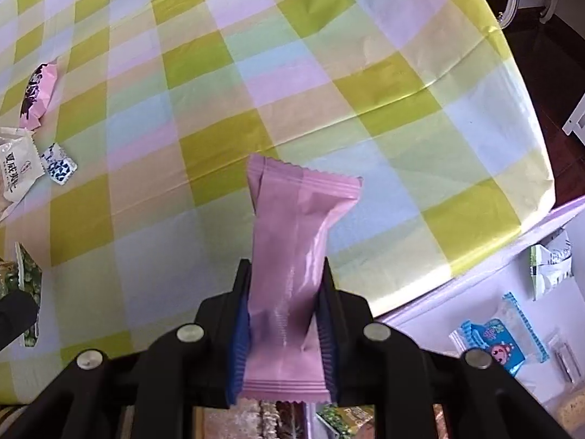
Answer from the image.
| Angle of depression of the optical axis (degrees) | 66 |
